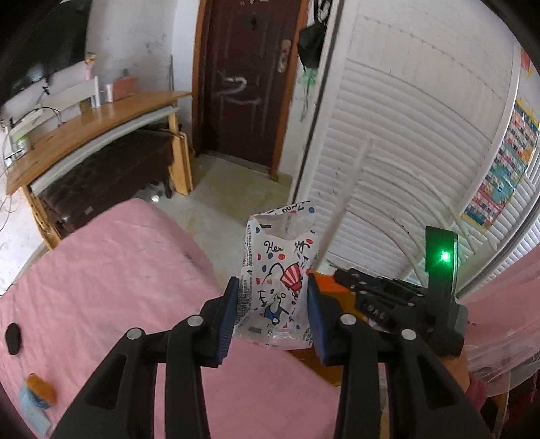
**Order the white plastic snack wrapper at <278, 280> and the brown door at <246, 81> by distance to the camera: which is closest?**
The white plastic snack wrapper

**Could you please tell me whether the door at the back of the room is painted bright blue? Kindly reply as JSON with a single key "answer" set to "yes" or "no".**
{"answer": "no"}

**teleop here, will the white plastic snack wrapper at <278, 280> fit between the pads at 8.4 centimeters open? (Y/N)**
Y

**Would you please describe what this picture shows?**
A black two-fingered gripper holds a crinkled white wrapper with red and blue printing in a room with a pink covered surface, a wooden-topped table and a dark brown door.

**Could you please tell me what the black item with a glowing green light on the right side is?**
It is a black mechanical device that looks like part of a robot or gripper.

